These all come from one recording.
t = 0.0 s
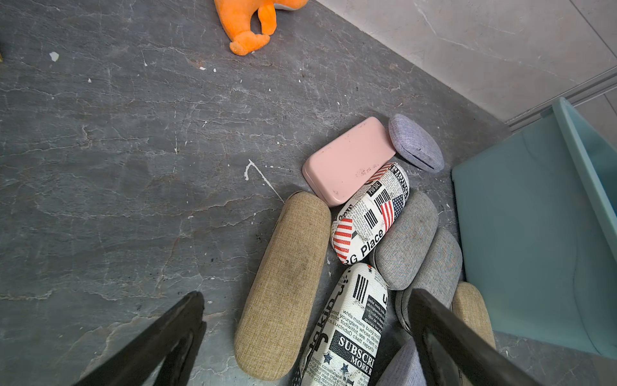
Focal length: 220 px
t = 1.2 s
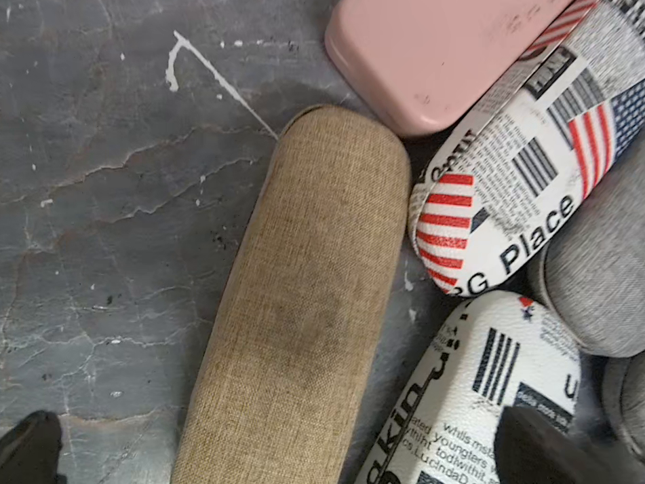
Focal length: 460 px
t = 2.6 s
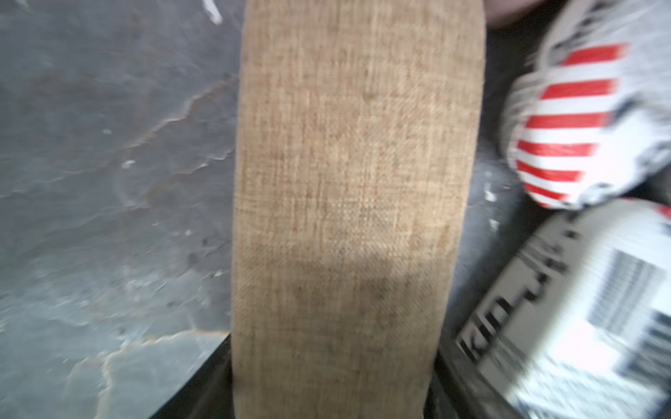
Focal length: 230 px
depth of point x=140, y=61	0.10 m
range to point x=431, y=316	0.06 m
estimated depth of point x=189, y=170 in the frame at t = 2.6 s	0.10 m
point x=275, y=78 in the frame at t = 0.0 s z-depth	0.32 m
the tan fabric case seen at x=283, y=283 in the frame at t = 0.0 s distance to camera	0.20 m
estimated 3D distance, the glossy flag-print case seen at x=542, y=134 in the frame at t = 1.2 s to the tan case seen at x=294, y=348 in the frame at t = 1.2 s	0.13 m
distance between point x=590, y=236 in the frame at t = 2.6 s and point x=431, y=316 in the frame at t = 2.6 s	0.06 m
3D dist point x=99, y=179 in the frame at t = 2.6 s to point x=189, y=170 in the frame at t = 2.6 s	0.04 m
